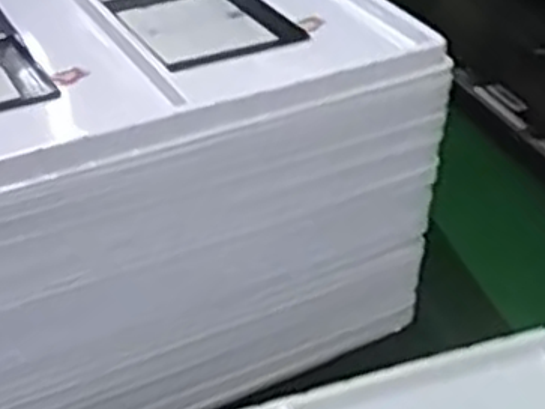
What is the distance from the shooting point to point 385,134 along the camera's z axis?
56.5 centimetres

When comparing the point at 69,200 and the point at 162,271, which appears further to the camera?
the point at 162,271

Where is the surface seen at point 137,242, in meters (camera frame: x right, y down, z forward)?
(-0.071, 0.020, 0.509)

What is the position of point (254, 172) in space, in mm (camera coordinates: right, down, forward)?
(-10, -17, 526)

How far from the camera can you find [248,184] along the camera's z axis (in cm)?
52.8

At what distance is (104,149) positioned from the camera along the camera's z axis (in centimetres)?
47.0

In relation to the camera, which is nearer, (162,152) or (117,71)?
(162,152)

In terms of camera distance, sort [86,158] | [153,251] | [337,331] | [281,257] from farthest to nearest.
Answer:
[337,331], [281,257], [153,251], [86,158]

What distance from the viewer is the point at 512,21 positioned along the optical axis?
1760 mm

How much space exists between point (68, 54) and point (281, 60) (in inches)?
4.82

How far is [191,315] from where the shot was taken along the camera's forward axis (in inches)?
22.18

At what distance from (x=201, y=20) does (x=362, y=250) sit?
17.2 centimetres

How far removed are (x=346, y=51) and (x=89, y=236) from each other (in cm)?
18.1

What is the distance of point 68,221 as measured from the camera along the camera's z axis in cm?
47.9

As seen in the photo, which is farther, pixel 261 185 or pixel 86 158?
pixel 261 185

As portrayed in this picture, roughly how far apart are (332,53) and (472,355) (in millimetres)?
183

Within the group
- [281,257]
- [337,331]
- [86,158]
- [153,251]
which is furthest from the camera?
[337,331]

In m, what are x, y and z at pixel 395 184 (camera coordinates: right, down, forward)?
(0.073, -0.013, 0.593)

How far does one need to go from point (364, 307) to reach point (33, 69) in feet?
0.868

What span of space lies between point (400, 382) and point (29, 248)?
21.0cm

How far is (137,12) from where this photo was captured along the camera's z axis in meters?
0.586

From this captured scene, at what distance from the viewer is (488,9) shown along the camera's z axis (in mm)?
1784

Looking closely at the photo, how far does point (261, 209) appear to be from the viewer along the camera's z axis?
1.793 feet
